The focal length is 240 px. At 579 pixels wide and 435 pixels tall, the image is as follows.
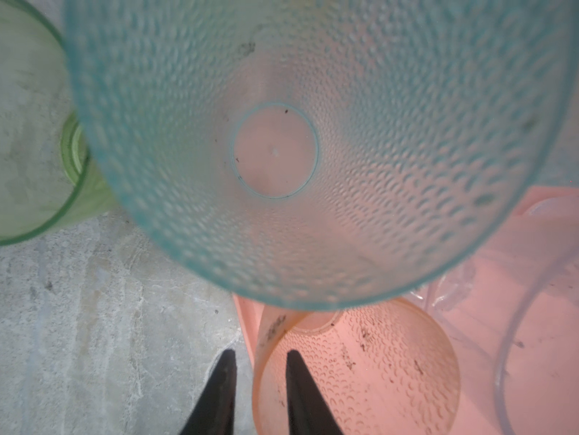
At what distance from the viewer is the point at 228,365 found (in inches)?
3.18

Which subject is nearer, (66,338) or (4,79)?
(4,79)

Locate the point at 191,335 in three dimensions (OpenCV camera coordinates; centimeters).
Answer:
(-6.8, 7.6, 16.0)

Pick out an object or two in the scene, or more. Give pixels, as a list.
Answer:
- pinkish-orange tumbler [372,376]

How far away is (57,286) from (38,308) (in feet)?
0.065

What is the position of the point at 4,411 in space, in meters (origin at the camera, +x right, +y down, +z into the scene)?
(-0.201, 0.128, 0.147)

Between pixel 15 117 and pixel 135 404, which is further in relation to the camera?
pixel 135 404

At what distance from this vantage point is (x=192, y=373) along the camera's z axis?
0.535ft

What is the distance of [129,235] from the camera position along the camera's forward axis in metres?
0.147

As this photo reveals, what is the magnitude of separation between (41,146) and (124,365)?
0.469 feet

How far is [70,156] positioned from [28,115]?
0.034 m

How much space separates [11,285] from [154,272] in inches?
3.69

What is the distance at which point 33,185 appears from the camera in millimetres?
135

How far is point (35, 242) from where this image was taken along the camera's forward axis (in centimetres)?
13.9

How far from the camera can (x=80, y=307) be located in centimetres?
14.7

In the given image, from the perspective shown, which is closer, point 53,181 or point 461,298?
point 53,181

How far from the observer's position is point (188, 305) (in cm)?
15.7

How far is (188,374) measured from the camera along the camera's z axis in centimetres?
16.3
